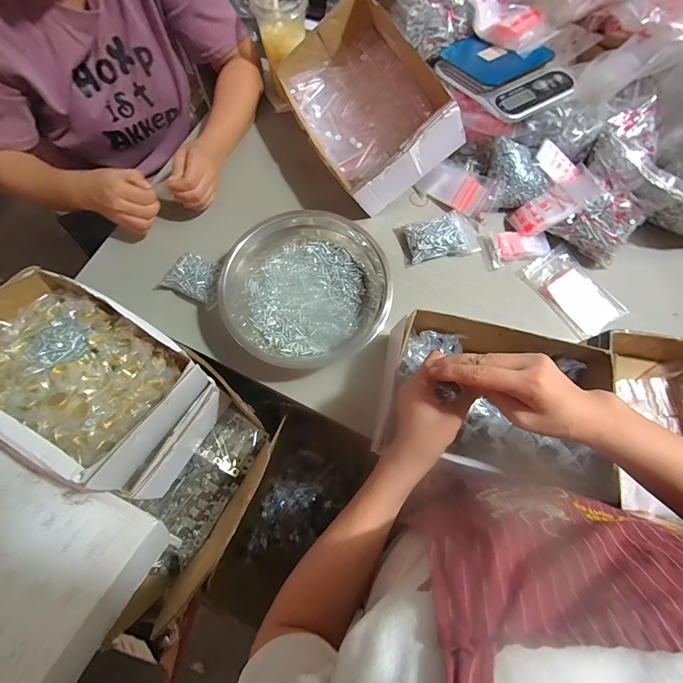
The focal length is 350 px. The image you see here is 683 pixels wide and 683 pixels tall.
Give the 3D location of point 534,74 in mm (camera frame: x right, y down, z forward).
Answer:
(305, -421, 552)

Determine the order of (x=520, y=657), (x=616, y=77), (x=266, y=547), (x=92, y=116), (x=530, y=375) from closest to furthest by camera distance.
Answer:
1. (x=520, y=657)
2. (x=530, y=375)
3. (x=616, y=77)
4. (x=92, y=116)
5. (x=266, y=547)

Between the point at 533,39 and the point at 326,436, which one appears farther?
the point at 326,436

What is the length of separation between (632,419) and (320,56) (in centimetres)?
71.1

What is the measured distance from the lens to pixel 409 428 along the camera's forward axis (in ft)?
1.25

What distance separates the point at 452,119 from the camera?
19.54 inches

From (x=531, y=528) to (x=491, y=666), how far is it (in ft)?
0.42

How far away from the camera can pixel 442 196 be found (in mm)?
627

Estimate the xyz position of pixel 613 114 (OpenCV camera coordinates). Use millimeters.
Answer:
(435, -363, 558)

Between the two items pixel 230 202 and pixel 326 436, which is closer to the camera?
pixel 230 202

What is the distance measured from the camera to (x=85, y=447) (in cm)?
45.6

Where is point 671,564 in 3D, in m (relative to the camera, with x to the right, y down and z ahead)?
(0.208, 0.140, 0.220)

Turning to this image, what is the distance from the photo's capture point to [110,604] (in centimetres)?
43.1

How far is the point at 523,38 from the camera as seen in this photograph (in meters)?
0.56

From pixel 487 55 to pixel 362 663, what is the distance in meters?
0.77

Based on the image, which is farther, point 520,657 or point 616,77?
point 616,77

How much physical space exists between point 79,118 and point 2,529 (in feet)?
2.08

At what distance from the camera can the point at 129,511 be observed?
476mm

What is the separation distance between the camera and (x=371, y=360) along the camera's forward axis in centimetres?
54.3

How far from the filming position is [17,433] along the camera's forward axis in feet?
1.42

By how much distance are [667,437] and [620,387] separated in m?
0.24

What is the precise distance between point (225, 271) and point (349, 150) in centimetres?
31.3

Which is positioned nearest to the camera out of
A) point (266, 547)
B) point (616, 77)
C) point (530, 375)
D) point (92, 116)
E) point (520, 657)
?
point (520, 657)
